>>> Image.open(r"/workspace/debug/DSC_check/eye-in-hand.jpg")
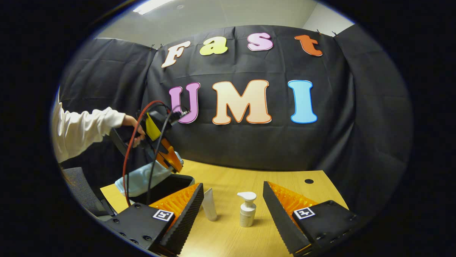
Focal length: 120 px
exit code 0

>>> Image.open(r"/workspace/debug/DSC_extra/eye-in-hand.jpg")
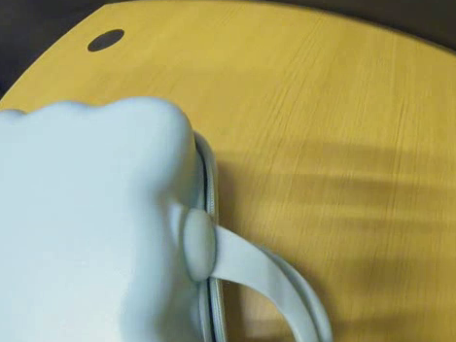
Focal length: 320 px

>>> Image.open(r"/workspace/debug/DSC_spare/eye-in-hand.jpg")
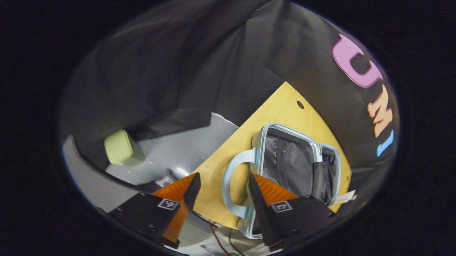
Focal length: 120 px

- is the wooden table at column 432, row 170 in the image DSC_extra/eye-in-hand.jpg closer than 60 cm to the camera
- Yep.
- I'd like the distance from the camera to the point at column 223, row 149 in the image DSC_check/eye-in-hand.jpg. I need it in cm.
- The point at column 223, row 149 in the image DSC_check/eye-in-hand.jpg has a depth from the camera of 80.5 cm.
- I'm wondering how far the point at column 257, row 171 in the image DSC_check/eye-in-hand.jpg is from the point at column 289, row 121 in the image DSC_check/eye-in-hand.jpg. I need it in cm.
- Measured point to point, the point at column 289, row 121 in the image DSC_check/eye-in-hand.jpg and the point at column 257, row 171 in the image DSC_check/eye-in-hand.jpg are 41.2 cm apart.
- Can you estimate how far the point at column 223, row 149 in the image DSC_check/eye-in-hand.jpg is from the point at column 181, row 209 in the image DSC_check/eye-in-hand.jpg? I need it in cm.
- A string stretched from the point at column 181, row 209 in the image DSC_check/eye-in-hand.jpg to the point at column 223, row 149 in the image DSC_check/eye-in-hand.jpg would measure 73.3 cm.
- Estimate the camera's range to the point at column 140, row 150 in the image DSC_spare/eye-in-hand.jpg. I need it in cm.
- From the lens, the point at column 140, row 150 in the image DSC_spare/eye-in-hand.jpg is about 59.2 cm away.
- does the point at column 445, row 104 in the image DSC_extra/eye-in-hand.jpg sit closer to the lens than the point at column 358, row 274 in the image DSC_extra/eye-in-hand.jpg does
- Nope.
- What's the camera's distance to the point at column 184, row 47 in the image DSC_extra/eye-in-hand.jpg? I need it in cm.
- Relative to the camera, the point at column 184, row 47 in the image DSC_extra/eye-in-hand.jpg sits at a depth of 35.8 cm.
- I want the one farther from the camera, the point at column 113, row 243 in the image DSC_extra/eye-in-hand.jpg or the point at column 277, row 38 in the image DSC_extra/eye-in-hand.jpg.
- From the camera's viewpoint, the farther of the point at column 113, row 243 in the image DSC_extra/eye-in-hand.jpg and the point at column 277, row 38 in the image DSC_extra/eye-in-hand.jpg is the point at column 277, row 38 in the image DSC_extra/eye-in-hand.jpg.
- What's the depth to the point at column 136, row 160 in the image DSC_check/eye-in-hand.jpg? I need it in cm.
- Looking through the camera, the point at column 136, row 160 in the image DSC_check/eye-in-hand.jpg is about 89.9 cm away.
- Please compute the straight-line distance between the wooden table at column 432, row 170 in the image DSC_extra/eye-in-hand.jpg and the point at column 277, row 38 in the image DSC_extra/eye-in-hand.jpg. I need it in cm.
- Taking depth into account, the wooden table at column 432, row 170 in the image DSC_extra/eye-in-hand.jpg and the point at column 277, row 38 in the image DSC_extra/eye-in-hand.jpg are 25.3 cm apart.
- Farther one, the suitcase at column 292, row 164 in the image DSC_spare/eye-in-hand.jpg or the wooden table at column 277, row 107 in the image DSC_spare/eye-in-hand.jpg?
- Between the suitcase at column 292, row 164 in the image DSC_spare/eye-in-hand.jpg and the wooden table at column 277, row 107 in the image DSC_spare/eye-in-hand.jpg, the greater distance from the camera belongs to the wooden table.
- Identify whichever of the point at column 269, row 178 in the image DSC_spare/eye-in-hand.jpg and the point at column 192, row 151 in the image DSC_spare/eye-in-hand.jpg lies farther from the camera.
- In terms of distance to the camera, between the point at column 269, row 178 in the image DSC_spare/eye-in-hand.jpg and the point at column 192, row 151 in the image DSC_spare/eye-in-hand.jpg the larger belongs to the point at column 192, row 151 in the image DSC_spare/eye-in-hand.jpg.
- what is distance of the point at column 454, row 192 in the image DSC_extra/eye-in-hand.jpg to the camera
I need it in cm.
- The camera sees the point at column 454, row 192 in the image DSC_extra/eye-in-hand.jpg at a depth of 23.6 cm.
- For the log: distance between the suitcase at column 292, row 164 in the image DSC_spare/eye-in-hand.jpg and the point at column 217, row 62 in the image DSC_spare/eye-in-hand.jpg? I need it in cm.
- A straight line from the suitcase at column 292, row 164 in the image DSC_spare/eye-in-hand.jpg to the point at column 217, row 62 in the image DSC_spare/eye-in-hand.jpg would be 60.9 cm long.
